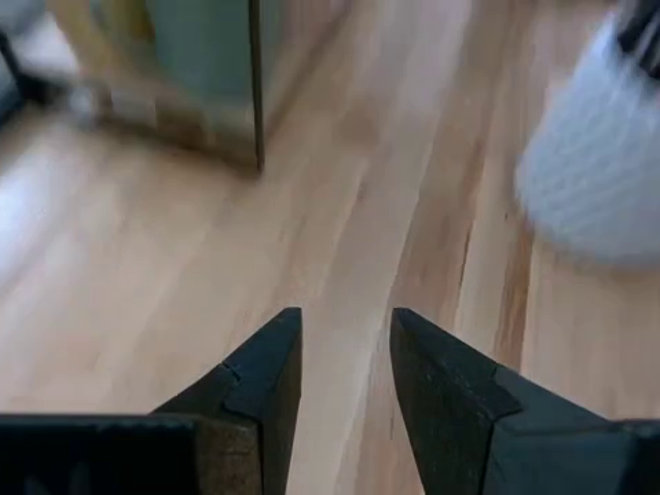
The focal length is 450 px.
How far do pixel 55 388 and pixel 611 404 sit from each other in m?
0.320

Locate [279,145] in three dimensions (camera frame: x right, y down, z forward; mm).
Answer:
(-41, -82, 357)

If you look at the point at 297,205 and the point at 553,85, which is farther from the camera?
the point at 553,85

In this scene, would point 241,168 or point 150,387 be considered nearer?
point 150,387

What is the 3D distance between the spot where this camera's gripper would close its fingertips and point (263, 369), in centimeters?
4.1

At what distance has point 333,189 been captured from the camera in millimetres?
337

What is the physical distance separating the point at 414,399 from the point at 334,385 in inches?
6.92

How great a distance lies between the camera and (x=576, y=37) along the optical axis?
49.1 centimetres

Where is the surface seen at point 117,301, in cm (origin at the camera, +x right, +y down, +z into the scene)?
(-13.2, 3.4, 26.9)

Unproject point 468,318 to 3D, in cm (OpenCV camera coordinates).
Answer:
(8.9, 4.6, 29.0)

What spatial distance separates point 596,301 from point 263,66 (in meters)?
0.277

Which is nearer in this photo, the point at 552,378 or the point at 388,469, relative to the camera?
the point at 388,469

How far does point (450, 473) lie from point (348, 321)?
0.676 ft

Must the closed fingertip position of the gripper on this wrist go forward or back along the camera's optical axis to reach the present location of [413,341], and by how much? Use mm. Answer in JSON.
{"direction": "back", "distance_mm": 23}

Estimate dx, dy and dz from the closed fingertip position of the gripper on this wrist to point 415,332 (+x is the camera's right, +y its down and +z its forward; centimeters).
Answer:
(1.2, -0.3, -1.9)

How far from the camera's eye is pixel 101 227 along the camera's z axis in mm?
297

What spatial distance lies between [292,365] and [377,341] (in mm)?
199

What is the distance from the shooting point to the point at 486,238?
32.7 cm

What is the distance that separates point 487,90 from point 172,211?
308 millimetres

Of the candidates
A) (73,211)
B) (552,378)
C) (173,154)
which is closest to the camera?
(552,378)

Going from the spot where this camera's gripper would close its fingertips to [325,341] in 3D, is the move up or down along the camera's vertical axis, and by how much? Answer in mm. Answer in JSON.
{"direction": "down", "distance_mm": 37}

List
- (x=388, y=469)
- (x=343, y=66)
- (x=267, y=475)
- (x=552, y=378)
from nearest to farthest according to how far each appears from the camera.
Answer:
(x=267, y=475), (x=388, y=469), (x=552, y=378), (x=343, y=66)

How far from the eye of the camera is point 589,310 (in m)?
0.302

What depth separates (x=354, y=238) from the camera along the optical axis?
314 mm

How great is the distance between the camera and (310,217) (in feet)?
1.050

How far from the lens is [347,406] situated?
0.251m

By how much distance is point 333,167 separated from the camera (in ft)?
1.147
